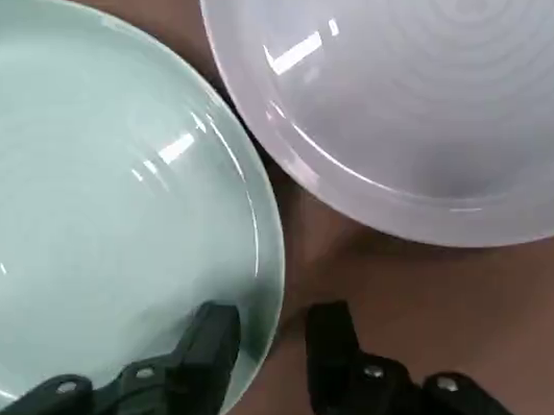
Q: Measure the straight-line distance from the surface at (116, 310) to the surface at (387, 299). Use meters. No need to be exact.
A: 0.11 meters
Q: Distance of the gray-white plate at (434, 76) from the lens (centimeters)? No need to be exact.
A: 14 centimeters
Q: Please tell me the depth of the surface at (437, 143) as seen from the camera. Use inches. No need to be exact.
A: 6 inches
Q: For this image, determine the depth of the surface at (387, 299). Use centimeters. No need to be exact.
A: 17 centimeters
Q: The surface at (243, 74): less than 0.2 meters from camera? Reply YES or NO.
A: YES
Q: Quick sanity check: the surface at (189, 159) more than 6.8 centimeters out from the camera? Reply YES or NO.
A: YES
